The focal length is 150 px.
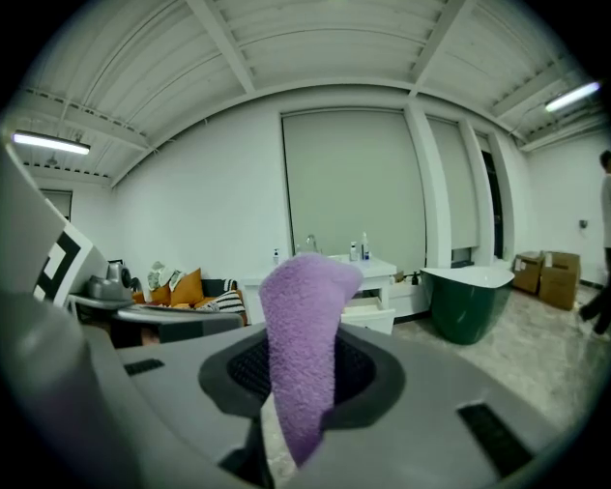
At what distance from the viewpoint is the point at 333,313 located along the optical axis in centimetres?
8.0

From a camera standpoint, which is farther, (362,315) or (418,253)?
(418,253)

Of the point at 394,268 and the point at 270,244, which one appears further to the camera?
the point at 270,244

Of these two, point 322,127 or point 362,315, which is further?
point 322,127

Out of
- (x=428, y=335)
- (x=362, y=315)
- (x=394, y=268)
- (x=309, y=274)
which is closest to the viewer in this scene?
(x=309, y=274)

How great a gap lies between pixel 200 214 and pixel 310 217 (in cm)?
123.2

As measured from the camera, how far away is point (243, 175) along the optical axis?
1348mm

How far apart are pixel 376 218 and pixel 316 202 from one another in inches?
25.95

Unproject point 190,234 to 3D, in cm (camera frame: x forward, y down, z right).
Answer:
(144.7, -12.3, -133.1)

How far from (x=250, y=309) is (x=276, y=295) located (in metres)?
1.021

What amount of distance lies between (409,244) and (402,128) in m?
1.447

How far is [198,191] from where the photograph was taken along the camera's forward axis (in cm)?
140.8

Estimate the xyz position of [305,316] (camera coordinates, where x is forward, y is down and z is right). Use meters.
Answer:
(0.074, 0.039, 0.000)

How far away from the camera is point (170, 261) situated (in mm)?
1504

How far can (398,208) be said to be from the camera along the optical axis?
142.0 centimetres

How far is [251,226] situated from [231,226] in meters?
0.231

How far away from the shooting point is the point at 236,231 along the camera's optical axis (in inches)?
54.65

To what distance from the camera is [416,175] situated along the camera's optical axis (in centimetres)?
136.4

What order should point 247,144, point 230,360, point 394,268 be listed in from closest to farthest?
point 230,360, point 394,268, point 247,144

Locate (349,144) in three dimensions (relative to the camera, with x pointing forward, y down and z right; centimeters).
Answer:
(139.2, -110.3, 48.0)

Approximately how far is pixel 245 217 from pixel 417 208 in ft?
6.135

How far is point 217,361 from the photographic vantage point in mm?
46

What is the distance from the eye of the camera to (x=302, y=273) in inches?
3.39
